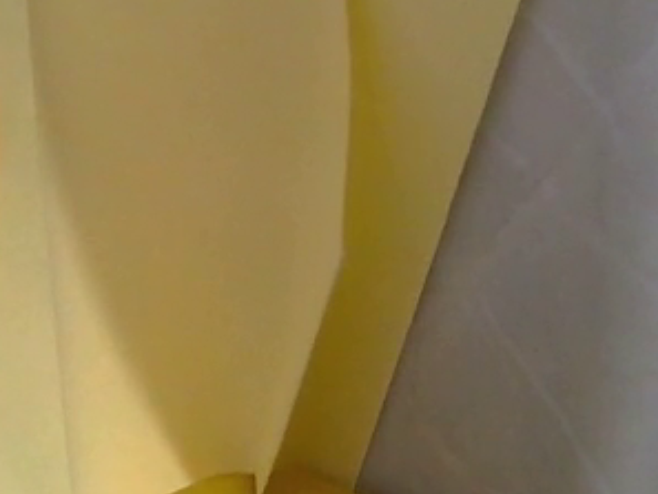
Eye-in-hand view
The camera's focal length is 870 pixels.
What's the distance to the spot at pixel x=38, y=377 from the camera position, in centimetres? Approximately 12.2 cm.
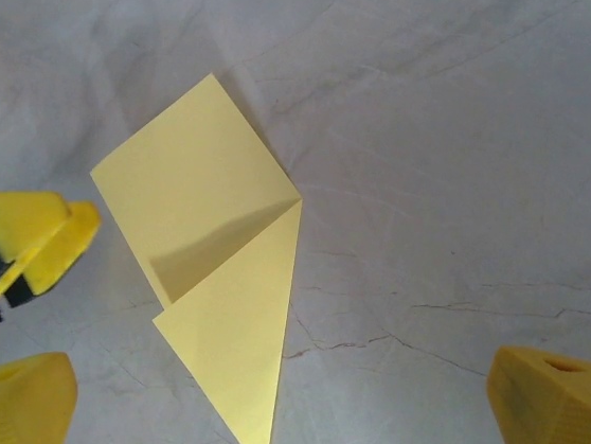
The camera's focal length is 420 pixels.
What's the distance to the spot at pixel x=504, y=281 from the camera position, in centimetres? Approximately 15.5 cm.
